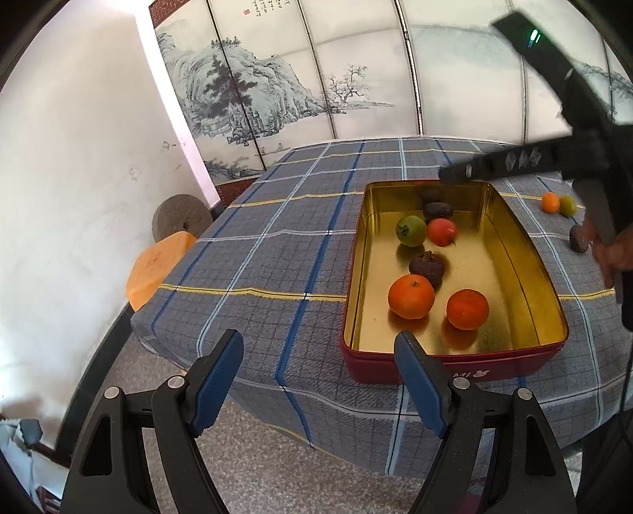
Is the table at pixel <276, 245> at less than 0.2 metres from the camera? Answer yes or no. No
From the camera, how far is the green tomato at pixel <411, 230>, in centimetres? 24.2
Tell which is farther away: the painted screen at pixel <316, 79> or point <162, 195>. point <162, 195>
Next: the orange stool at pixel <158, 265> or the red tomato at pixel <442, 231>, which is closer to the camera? red tomato
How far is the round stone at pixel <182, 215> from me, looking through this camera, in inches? 54.8
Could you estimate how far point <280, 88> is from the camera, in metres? 1.010
